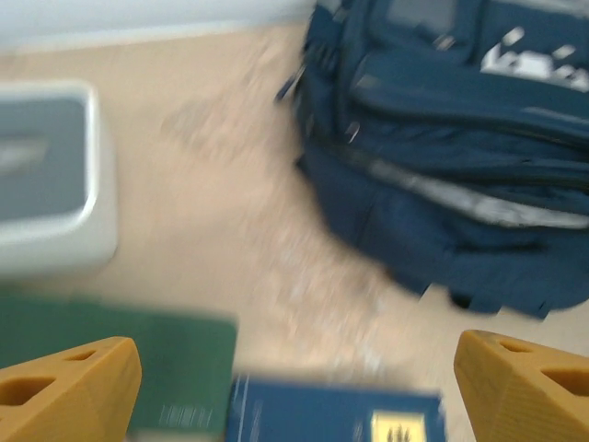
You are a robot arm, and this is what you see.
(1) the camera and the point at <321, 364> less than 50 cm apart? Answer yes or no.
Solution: Yes.
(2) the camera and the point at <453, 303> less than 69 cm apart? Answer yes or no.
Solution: Yes.
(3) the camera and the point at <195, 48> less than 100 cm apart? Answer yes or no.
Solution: Yes.
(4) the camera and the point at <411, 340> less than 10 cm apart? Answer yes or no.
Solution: No.
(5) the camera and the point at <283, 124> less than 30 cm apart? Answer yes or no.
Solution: No.
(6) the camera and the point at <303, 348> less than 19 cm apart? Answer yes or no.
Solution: No.
